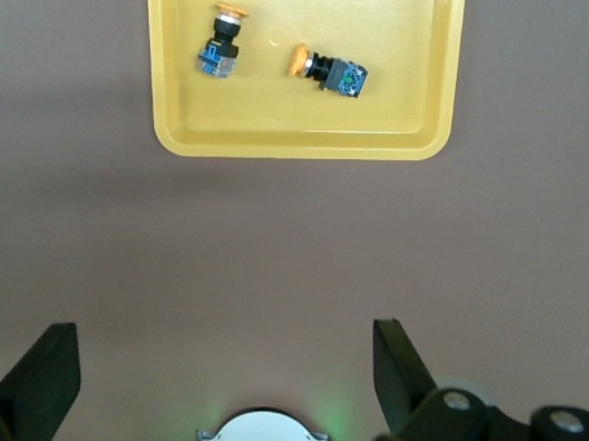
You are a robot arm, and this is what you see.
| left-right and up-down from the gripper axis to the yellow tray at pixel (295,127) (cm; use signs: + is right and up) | 6, 3 |
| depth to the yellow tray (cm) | 59 |
